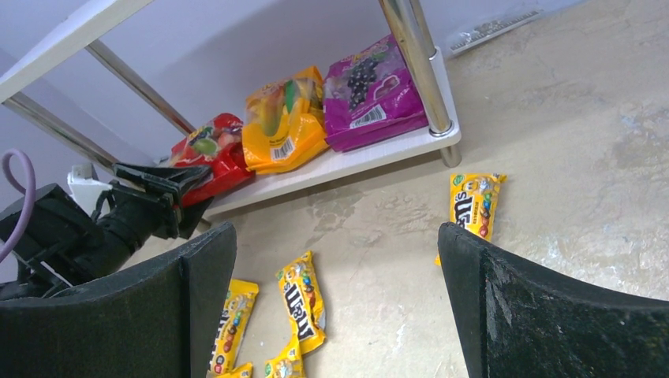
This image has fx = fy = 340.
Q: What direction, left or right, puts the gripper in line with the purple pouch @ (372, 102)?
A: right
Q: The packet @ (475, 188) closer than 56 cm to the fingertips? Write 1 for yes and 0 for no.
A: 1
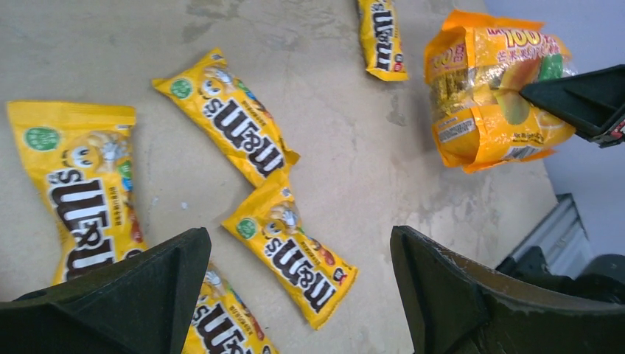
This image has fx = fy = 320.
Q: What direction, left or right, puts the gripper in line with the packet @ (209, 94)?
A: left
